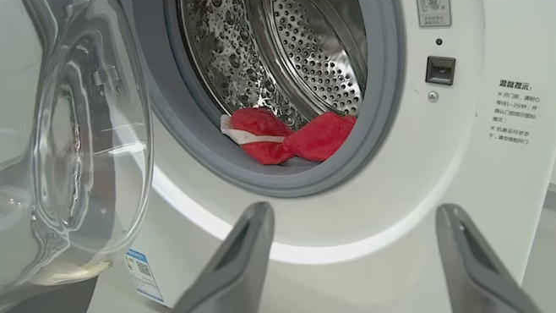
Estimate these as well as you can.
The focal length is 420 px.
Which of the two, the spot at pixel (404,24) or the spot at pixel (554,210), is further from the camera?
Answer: The spot at pixel (554,210) is the farther one.
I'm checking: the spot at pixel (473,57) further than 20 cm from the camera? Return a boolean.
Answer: true
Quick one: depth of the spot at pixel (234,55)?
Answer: The camera is 69.7 cm from the spot at pixel (234,55).
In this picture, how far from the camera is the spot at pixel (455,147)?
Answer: That's 31.0 cm.
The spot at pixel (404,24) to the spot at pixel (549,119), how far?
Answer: It comes to 12.2 cm.
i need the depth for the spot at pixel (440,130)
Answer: That's 31.6 cm.
